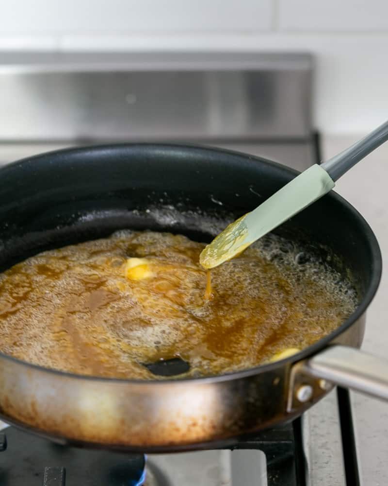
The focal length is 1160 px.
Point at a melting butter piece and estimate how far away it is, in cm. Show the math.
Pixel: (284, 354)
Edges: (269, 360), (299, 349)
Apparent size = sqrt((299 - 269)^2 + (360 - 349)^2) = 32 px
Physical size: about 2.1 cm
Distance from the camera = focal length * physical size / apparent size = 1160 * 2.1 / 32 = 76.1 cm
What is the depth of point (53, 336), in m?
0.829
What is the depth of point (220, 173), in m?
0.923
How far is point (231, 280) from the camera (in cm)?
91.2
